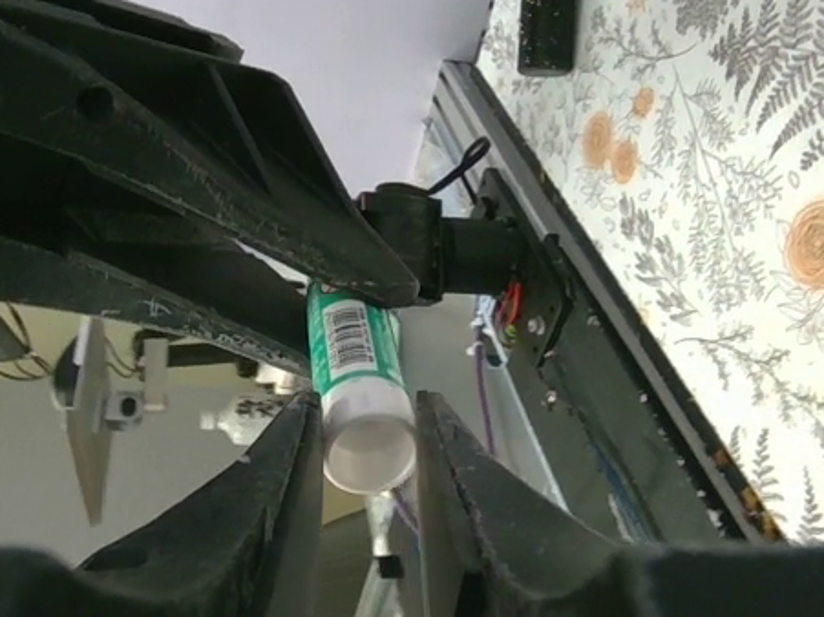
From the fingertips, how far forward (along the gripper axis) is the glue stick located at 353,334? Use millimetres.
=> 22
